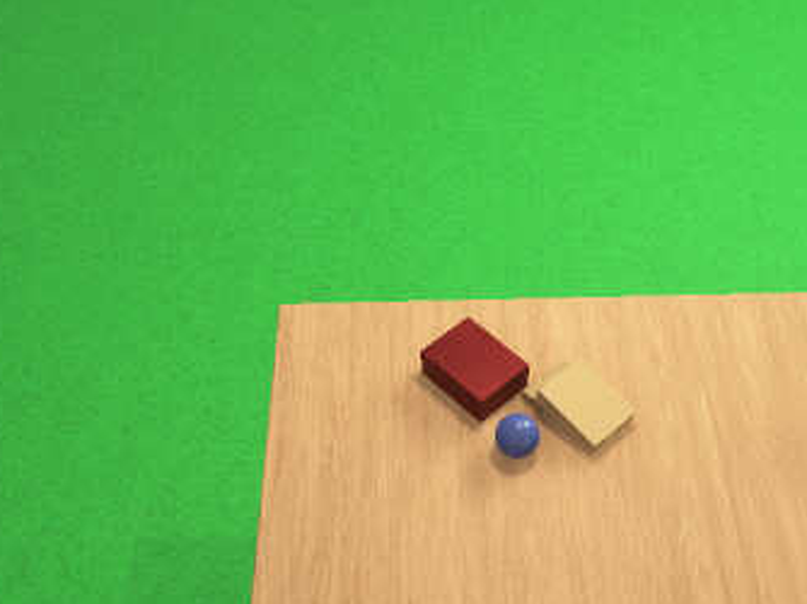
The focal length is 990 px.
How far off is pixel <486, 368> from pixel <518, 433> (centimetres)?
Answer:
10
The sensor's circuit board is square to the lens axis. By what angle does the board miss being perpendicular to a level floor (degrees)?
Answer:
48
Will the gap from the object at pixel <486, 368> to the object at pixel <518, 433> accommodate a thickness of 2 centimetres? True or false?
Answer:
True.
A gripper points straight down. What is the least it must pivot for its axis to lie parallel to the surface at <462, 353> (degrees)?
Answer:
90
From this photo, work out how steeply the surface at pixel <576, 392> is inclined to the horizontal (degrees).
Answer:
11
